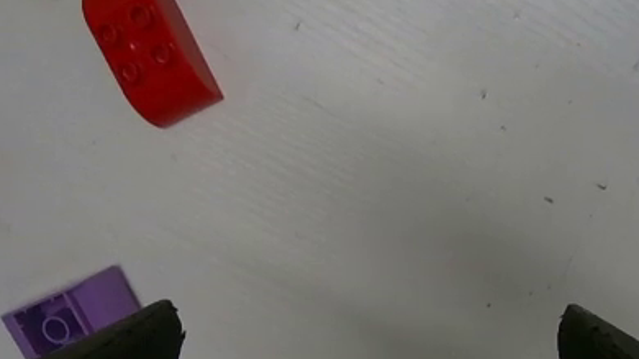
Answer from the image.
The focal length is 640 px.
Input: Range to the red lego at pixel 133,13? (Unit: cm)
Output: Roughly 25.1cm
Input: The purple lego at pixel 59,318 left of the gripper? True or false?
Output: True
Input: How far is the purple lego at pixel 59,318 beyond where the jaws currently end, along the gripper axis? (Unit: cm)
Output: Roughly 7.6cm
Input: left/right distance from the fingertips to the red lego at pixel 133,13
(Unit: cm)
Output: Left 9.7cm
